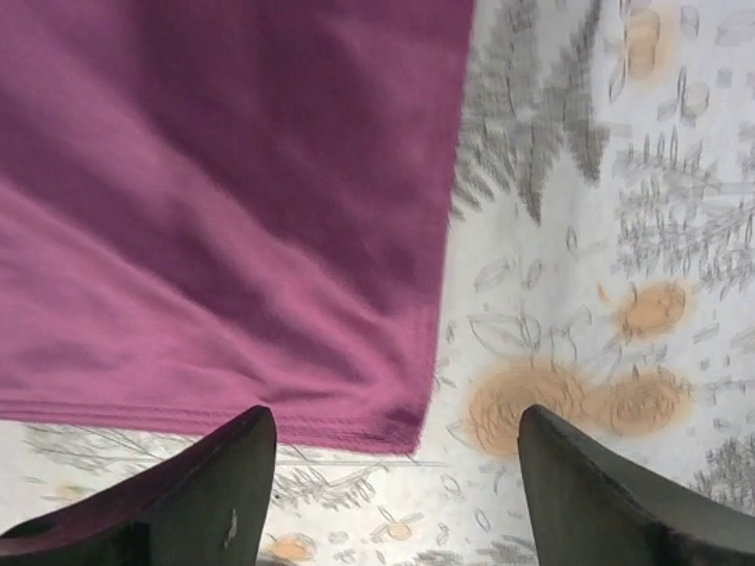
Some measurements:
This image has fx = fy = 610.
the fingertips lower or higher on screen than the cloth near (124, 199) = lower
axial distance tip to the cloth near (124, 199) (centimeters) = 6
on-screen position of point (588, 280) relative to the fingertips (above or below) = above
